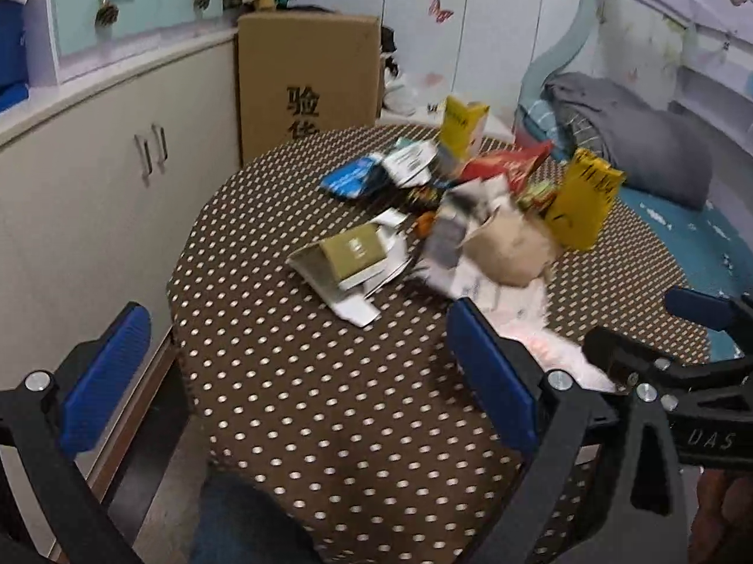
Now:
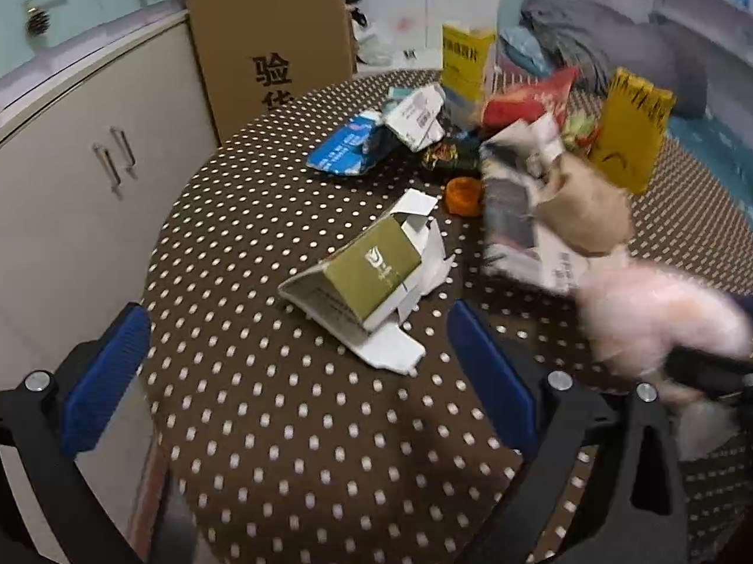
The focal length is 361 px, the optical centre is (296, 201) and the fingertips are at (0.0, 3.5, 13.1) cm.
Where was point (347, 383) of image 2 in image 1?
[323, 326]
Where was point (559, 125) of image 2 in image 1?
[512, 185]
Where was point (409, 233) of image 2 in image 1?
[381, 236]
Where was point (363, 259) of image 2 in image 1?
[347, 243]
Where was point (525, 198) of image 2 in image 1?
[462, 234]
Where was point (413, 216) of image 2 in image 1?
[386, 226]
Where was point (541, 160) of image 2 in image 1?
[488, 209]
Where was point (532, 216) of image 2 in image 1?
[462, 247]
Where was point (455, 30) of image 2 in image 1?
[455, 101]
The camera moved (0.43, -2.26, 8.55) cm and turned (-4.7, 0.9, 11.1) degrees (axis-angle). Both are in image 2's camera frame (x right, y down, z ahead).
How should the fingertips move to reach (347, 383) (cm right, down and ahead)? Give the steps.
Match in image 1: (323, 326)
Lens distortion: too large to triangulate
Depth by eye ≈ 14.4 cm
Right of the camera ≈ 2.2 cm
Down from the camera ≈ 8.1 cm
Offset = (right, down, depth) - fingertips = (2.2, 8.1, 14.4) - (0.0, 3.5, 13.1) = (2.2, 4.6, 1.3) cm
Is that point where the fingertips would close? no
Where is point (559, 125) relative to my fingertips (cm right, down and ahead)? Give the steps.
Match in image 1: (512, 185)
Lens distortion: too large to triangulate
Depth by eye ≈ 20.2 cm
Right of the camera ≈ 18.6 cm
Down from the camera ≈ -5.4 cm
Offset = (right, down, depth) - fingertips = (18.6, -5.4, 20.2) - (0.0, 3.5, 13.1) = (18.6, -8.9, 7.1) cm
Is that point where the fingertips would close? no
